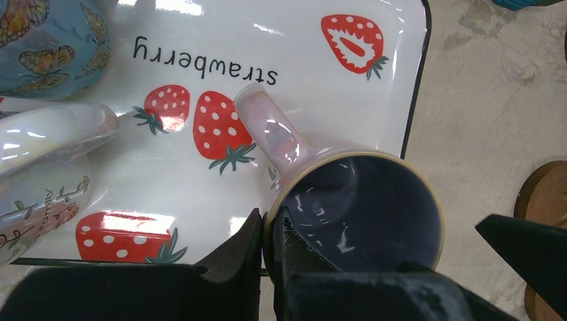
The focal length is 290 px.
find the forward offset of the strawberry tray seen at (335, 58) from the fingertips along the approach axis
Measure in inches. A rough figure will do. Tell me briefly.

The strawberry tray: 6 inches.

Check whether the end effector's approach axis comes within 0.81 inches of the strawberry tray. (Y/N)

N

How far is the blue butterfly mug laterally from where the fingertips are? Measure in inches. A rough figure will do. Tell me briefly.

Probably 4 inches to the left.

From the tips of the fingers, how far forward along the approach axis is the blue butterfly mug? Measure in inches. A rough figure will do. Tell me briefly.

Roughly 2 inches ahead of the tips.

